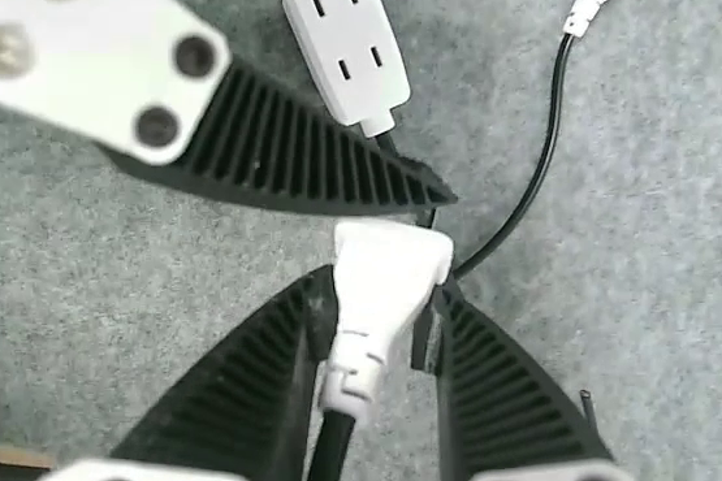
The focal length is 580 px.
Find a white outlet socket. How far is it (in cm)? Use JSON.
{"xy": [345, 39], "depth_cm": 19.7}
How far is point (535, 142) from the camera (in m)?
0.245
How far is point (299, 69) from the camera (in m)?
0.214
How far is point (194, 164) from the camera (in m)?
0.084
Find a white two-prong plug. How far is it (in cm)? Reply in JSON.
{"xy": [387, 277], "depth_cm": 11.5}
